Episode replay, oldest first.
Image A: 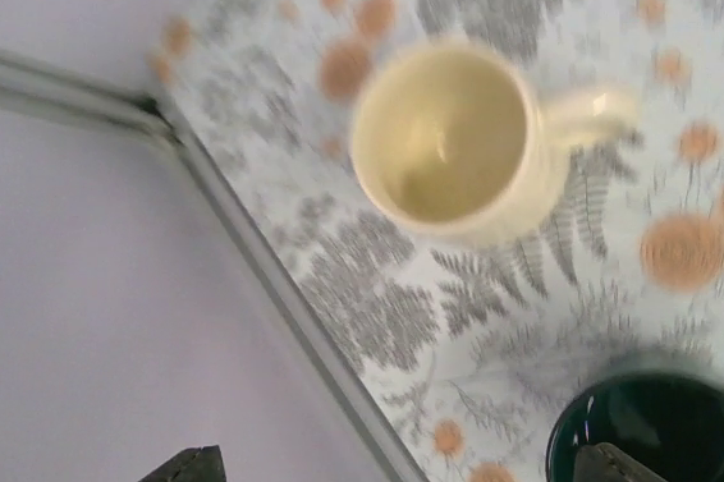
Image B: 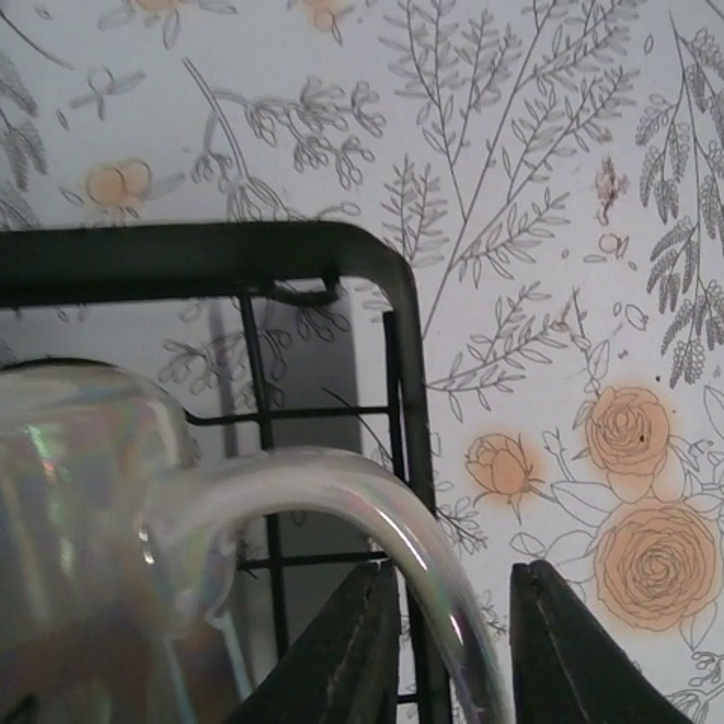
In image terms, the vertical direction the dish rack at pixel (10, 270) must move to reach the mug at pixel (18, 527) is down.
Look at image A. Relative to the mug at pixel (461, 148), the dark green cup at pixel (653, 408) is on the right in the image.
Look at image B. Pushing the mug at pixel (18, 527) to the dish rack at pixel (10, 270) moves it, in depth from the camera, farther
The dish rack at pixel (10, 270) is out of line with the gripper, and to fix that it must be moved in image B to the right.
